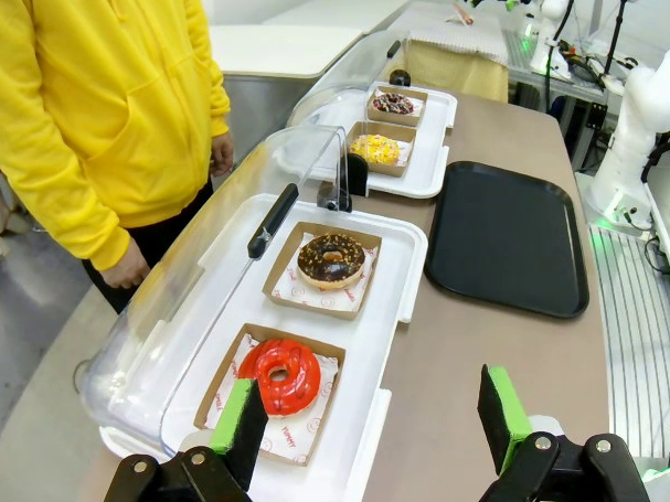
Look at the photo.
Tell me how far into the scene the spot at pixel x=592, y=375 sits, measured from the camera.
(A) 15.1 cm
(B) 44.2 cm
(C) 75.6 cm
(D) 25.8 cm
B
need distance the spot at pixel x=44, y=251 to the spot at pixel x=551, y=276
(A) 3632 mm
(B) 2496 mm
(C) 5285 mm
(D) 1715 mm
B
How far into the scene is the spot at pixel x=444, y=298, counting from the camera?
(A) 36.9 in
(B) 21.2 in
B
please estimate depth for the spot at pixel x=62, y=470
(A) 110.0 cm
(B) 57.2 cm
A
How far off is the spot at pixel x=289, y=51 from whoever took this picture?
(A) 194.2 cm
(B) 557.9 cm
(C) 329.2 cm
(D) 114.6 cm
D
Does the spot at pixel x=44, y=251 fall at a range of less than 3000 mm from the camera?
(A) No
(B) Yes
B
